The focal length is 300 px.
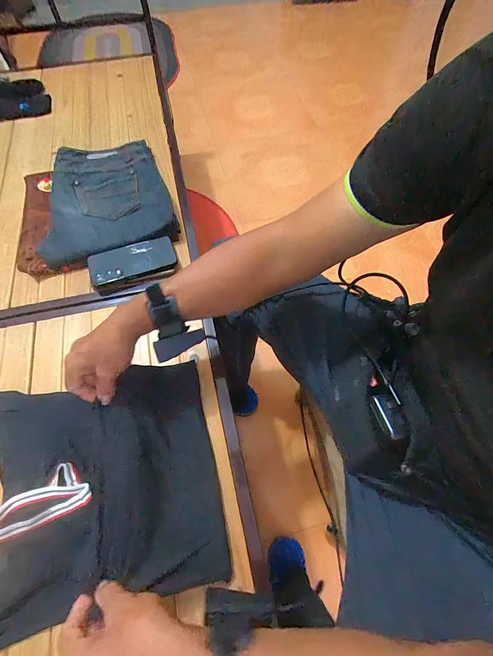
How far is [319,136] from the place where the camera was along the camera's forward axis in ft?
4.667

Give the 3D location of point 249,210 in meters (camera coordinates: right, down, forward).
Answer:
(0.013, -0.512, 1.307)

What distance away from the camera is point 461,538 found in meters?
0.359

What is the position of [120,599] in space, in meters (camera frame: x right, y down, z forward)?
(-0.122, 0.261, 0.289)

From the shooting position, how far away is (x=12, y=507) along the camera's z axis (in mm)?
389

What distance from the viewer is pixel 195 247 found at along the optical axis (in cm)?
127.9

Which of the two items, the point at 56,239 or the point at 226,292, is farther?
the point at 56,239

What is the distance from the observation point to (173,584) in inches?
13.72

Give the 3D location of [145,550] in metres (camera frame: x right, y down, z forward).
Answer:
(-0.123, 0.271, 0.366)

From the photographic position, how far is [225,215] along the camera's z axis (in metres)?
1.286

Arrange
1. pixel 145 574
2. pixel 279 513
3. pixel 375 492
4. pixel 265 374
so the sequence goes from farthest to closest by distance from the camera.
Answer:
pixel 265 374 → pixel 279 513 → pixel 375 492 → pixel 145 574

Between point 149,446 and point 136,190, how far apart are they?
0.530m

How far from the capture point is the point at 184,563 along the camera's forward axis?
1.199 ft

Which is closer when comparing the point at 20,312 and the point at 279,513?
the point at 20,312

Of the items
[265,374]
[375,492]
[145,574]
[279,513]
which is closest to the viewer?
[145,574]

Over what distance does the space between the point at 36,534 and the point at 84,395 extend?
0.190 meters

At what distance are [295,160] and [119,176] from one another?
0.919 metres

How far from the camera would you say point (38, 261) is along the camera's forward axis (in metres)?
0.569

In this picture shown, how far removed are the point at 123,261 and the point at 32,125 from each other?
2.074ft

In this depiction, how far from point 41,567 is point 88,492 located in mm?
99

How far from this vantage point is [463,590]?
350 millimetres

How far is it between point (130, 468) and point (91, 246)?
0.424 meters
